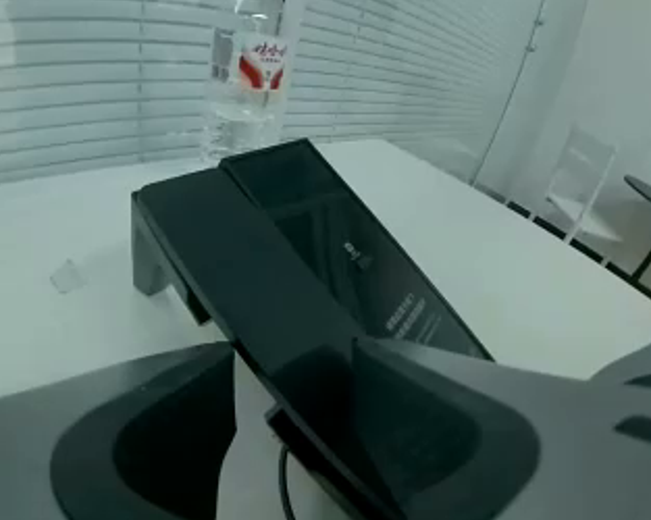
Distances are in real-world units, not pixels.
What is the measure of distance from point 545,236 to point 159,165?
545 millimetres

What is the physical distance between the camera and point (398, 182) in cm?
44.4

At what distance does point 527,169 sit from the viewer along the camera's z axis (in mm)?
2012

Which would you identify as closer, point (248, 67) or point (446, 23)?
point (248, 67)

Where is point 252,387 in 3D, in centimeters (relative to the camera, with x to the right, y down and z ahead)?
(-4.2, 7.9, 18.7)

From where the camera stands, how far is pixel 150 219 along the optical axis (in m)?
0.114

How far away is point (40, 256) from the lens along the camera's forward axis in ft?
0.617

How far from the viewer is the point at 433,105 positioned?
69.4 cm

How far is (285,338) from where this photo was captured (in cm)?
12.0

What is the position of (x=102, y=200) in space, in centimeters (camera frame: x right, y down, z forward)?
(-21.3, -5.0, 25.3)

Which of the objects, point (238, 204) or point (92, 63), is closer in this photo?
point (238, 204)

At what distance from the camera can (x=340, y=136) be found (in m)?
0.552

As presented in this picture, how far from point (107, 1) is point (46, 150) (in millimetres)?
177

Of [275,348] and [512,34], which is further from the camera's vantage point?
[512,34]

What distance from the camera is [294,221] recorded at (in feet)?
0.514

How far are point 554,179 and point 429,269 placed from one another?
173.2 cm

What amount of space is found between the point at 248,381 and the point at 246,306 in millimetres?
93

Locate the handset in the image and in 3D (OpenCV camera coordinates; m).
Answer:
(244, 256), at (-0.033, -0.001, 0.127)
